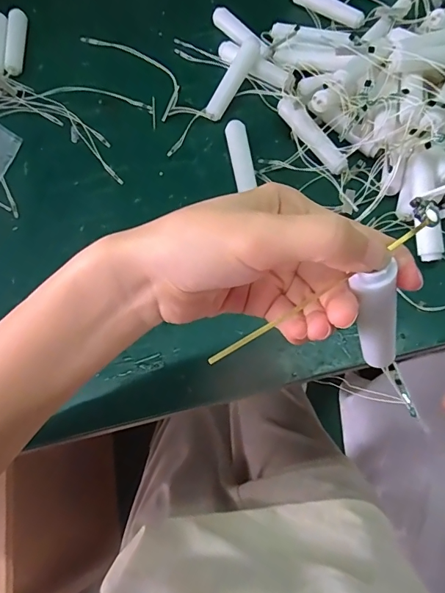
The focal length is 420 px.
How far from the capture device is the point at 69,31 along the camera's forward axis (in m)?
0.481

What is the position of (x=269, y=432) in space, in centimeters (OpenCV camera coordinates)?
(6.1, 17.9, 54.5)

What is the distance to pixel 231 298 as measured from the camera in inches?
8.33

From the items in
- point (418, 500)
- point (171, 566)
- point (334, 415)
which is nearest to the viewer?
point (171, 566)

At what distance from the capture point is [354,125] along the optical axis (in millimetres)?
362

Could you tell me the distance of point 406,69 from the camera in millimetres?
367

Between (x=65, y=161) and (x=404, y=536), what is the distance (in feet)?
2.571

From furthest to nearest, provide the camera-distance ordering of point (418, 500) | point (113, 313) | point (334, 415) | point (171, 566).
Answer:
1. point (334, 415)
2. point (418, 500)
3. point (171, 566)
4. point (113, 313)

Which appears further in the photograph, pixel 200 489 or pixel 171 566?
pixel 200 489

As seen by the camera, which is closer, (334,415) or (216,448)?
(216,448)

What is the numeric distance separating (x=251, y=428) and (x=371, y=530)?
7.56 inches

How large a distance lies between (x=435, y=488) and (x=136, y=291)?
700 millimetres

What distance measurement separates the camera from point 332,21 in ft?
1.537

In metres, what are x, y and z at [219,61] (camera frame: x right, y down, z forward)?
(-0.004, -0.253, 0.447)

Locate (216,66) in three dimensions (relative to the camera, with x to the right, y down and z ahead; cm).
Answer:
(-0.6, -24.6, 44.5)

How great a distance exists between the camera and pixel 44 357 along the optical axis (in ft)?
0.661

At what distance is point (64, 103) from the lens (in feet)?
1.401

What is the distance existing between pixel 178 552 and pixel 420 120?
46.6cm

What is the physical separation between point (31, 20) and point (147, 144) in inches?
9.23

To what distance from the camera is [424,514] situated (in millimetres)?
690

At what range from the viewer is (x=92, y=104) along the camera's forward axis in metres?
0.433

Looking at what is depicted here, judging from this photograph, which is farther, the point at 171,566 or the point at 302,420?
the point at 302,420

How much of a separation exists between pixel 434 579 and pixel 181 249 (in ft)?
2.323
